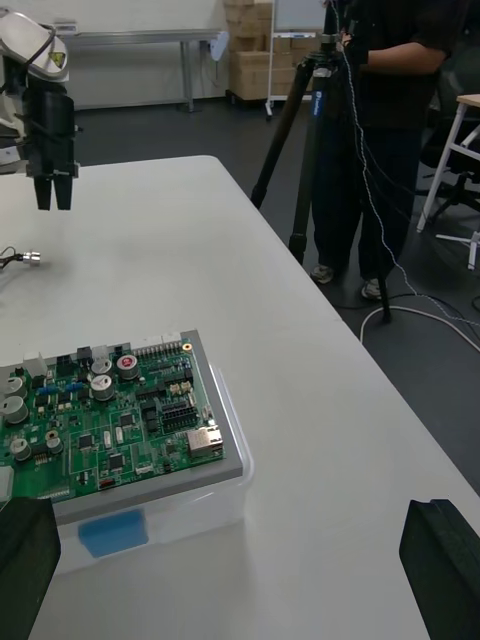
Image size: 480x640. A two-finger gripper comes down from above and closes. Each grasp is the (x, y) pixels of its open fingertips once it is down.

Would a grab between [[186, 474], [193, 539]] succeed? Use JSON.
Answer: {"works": false, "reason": "misses"}

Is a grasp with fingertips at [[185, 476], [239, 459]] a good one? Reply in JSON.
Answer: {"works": false, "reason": "misses"}

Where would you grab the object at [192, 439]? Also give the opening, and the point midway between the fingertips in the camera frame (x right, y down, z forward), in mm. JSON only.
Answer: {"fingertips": [[199, 424], [210, 467]], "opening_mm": 39, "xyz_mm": [-23, 96, 305]}

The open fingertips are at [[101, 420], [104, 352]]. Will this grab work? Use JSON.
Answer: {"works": true}

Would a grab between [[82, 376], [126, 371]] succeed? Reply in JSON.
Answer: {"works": false, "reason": "blocked"}

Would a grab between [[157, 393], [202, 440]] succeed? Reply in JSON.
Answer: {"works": false, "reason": "blocked"}

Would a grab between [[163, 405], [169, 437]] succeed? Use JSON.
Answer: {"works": true}

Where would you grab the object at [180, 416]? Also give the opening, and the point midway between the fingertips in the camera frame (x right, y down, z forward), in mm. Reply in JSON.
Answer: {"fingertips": [[179, 402], [184, 430]], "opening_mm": 27, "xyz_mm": [-44, 79, 326]}

